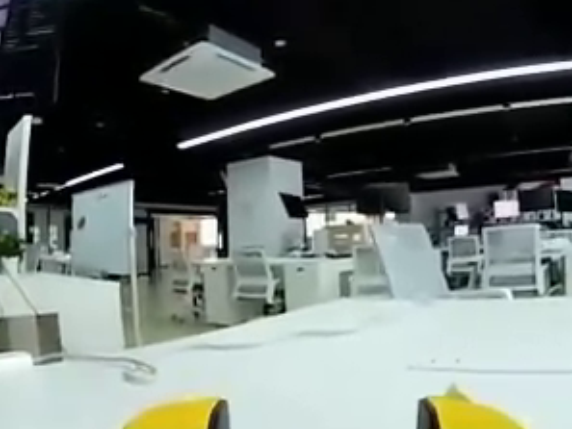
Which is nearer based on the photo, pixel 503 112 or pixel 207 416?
pixel 207 416

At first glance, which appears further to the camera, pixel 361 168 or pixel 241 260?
pixel 361 168

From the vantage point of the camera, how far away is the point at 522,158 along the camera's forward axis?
4.84 metres

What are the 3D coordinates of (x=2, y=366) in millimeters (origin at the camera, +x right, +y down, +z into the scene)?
(-434, 225, 471)

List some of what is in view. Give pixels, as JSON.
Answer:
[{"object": "thin cable", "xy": [108, 358]}]

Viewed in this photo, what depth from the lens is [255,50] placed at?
3.41 meters

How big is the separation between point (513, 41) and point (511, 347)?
143.37 inches

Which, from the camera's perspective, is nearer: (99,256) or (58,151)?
(99,256)

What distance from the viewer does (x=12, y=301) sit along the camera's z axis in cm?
160.0

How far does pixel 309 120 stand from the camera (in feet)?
15.98

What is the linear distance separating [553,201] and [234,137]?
439.7 centimetres

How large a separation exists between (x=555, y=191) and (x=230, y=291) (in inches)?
174.01

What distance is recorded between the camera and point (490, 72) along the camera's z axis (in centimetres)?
340.7

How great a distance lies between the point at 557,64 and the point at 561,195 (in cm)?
227.0

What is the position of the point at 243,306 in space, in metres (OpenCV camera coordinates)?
(-0.469, 1.002, 4.321)

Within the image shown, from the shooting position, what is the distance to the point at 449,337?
0.65m

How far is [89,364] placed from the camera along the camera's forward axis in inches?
21.62

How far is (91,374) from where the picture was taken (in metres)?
0.51
